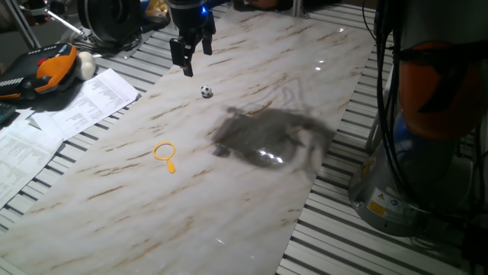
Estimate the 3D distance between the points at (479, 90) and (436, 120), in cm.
6.5
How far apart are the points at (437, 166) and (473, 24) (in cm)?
28.8
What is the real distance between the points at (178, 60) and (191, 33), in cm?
6.3
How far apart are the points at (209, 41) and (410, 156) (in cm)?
50.9
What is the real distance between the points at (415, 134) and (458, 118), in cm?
6.4
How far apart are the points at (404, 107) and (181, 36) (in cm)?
46.2
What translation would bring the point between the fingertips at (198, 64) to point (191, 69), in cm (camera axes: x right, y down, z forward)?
-1.2, 2.1, -4.4
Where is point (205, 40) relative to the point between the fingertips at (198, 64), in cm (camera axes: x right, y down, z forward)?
1.7, -5.6, -0.3
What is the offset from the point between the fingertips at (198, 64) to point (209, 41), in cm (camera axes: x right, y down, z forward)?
2.6, -5.4, -0.2
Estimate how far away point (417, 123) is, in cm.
51.9
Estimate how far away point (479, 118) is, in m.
0.49
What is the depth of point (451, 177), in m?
0.66
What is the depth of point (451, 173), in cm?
65.7
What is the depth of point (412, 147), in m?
0.66
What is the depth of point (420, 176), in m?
0.65
